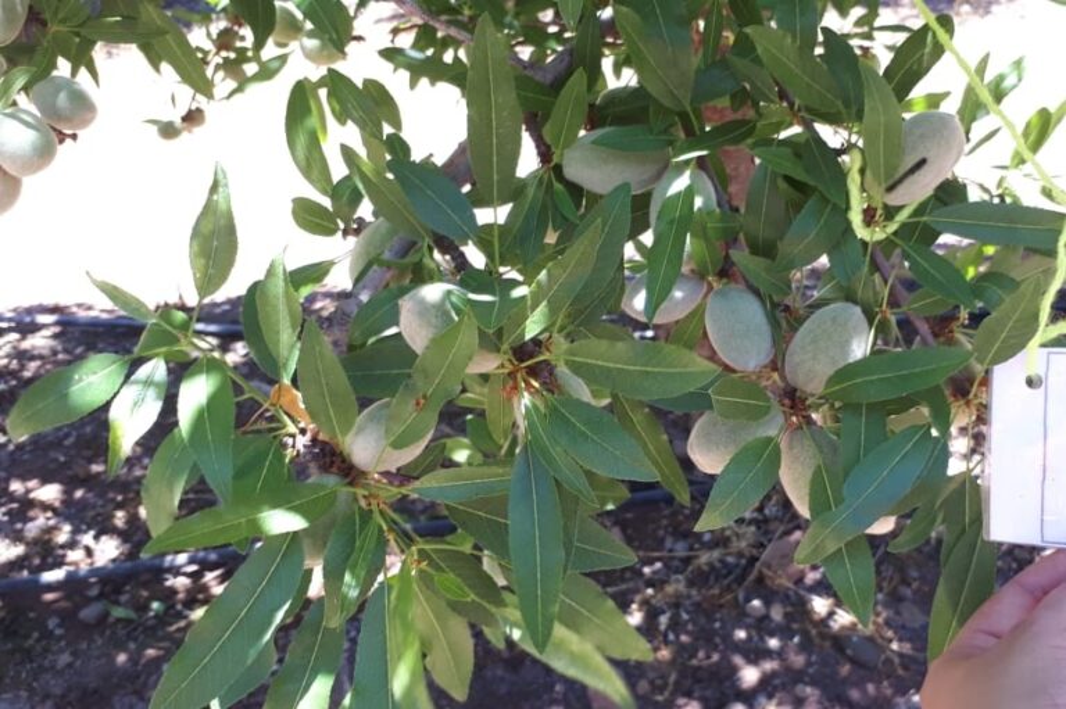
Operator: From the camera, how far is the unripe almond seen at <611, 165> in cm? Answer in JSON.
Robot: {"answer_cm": 56.6}
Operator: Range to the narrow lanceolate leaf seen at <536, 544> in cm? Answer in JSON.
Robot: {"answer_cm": 48.1}
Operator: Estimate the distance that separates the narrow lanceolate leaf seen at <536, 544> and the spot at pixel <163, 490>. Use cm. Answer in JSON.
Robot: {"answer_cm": 14.3}
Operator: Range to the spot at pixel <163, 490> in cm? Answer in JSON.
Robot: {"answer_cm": 54.0}
